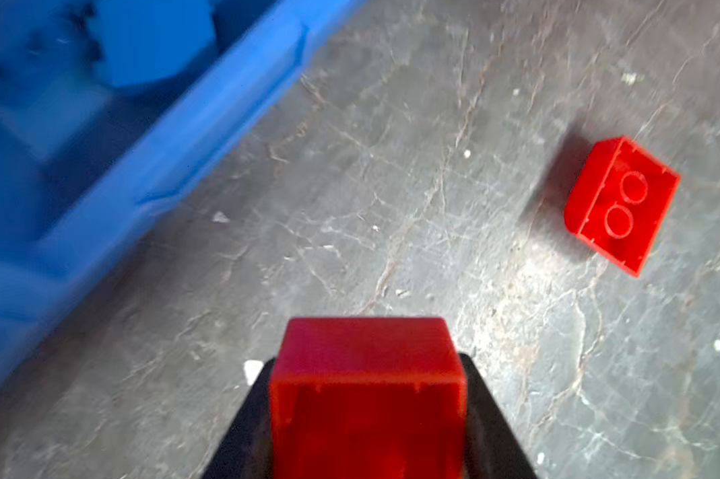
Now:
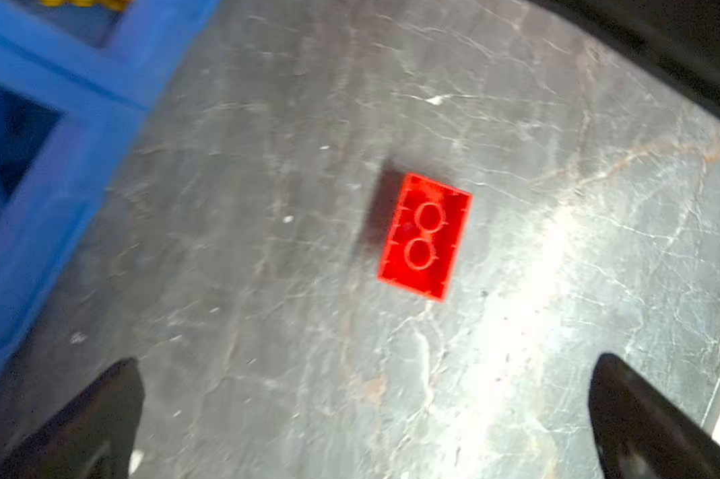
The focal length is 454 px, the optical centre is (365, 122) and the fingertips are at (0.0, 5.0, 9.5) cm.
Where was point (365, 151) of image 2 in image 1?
[555, 108]
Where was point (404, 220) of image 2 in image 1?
[609, 183]
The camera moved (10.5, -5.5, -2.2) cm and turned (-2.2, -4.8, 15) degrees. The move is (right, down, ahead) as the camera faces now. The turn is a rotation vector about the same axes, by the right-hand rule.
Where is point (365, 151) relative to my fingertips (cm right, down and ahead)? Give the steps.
Match in image 1: (555, 108)
Lens distortion: small
Without the rotation = (555, 108) rotated by (2.2, 4.8, -15) degrees = (589, 34)
Disparity in x = 589 - 365 = 224 px
Pixels from centre = 589 - 365 = 224 px
Depth = (focal length × move right - pixels from centre × move ahead) / disparity = (454 × 10.5 - 224 × (-2.2)) / 224 = (4767 - (-492.8)) / 224 = 5259.8 / 224 = 23.5 cm
Right of the camera = (x - centre x) × depth / focal length = (365 - 365) × 23.5 / 454 = 0.0 cm
Down from the camera = (y - centre y) × depth / focal length = (151 - 122) × 23.5 / 454 = 1.5 cm
From the fingertips = (right, down, depth) - fingertips = (0.0, 1.5, 23.5) - (0.0, 5.0, 9.5) = (0.0, -3.5, 14.0) cm
Would closing now pinch that exact spot? no
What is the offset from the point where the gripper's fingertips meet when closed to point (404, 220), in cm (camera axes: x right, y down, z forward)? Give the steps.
Match in image 1: (609, 183)
Lens distortion: small
Without the rotation = (609, 183) rotated by (2.2, 4.8, -15) degrees = (665, 95)
Disparity in x = 665 - 404 = 261 px
Pixels from centre = 665 - 365 = 300 px
Depth = (focal length × move right - pixels from centre × move ahead) / disparity = (454 × 10.5 - 300 × (-2.2)) / 261 = (4767 - (-660)) / 261 = 5427 / 261 = 20.8 cm
Right of the camera ≈ 1.8 cm
Down from the camera ≈ 4.2 cm
From the fingertips = (right, down, depth) - fingertips = (1.8, 4.2, 20.8) - (0.0, 5.0, 9.5) = (1.8, -0.8, 11.3) cm
Would closing now pinch that exact spot? no
